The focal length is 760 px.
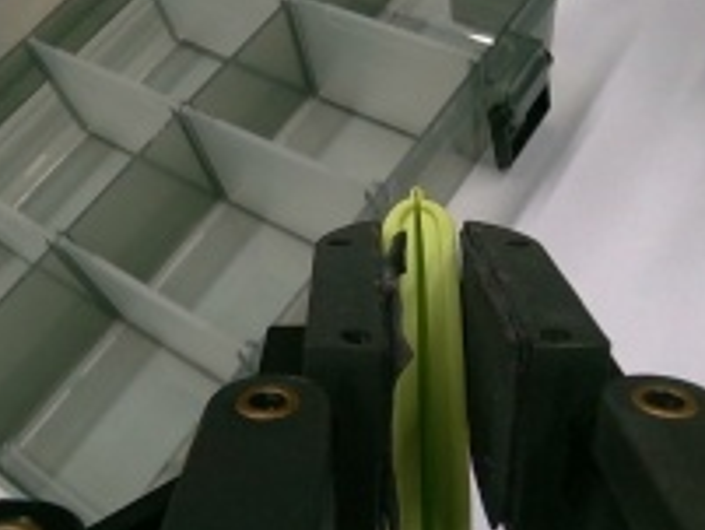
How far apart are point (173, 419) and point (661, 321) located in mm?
132

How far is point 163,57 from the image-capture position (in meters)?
0.282

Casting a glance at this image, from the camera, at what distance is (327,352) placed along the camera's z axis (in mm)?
80

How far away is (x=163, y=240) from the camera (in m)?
0.224

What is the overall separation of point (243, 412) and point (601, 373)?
37mm

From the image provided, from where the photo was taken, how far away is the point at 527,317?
0.273 ft

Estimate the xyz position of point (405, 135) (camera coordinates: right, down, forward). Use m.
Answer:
(0.017, -0.041, 0.244)

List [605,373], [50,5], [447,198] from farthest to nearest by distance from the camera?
[50,5], [447,198], [605,373]

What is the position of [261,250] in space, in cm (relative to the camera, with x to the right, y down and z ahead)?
(-2.7, -0.4, 23.0)

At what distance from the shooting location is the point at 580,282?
207 mm

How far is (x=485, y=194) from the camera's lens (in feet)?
0.748

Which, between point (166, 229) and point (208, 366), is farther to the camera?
point (166, 229)

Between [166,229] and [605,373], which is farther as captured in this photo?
[166,229]

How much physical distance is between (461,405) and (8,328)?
0.445ft

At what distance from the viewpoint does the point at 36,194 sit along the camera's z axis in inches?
10.09

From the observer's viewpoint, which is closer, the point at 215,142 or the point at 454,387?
the point at 454,387

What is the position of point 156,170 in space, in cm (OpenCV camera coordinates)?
(-5.3, -2.6, 20.9)

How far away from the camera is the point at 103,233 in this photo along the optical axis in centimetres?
20.3

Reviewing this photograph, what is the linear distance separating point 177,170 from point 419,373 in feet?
0.456

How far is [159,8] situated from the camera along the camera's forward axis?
0.271m

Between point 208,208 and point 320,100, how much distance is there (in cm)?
5.5

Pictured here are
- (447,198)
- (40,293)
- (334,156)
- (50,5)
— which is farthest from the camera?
(50,5)

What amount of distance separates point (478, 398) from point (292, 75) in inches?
6.79
